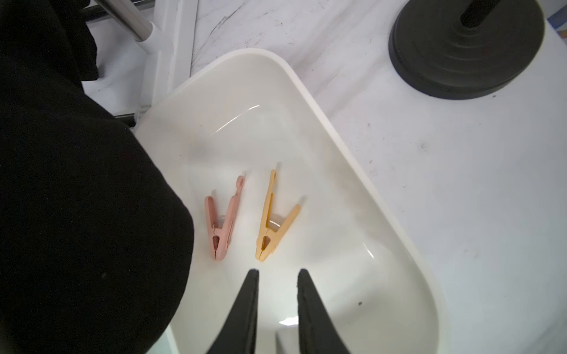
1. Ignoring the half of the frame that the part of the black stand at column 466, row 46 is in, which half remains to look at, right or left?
left
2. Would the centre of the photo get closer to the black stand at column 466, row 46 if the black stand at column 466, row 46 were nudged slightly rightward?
no
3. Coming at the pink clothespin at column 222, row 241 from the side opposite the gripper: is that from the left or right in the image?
left
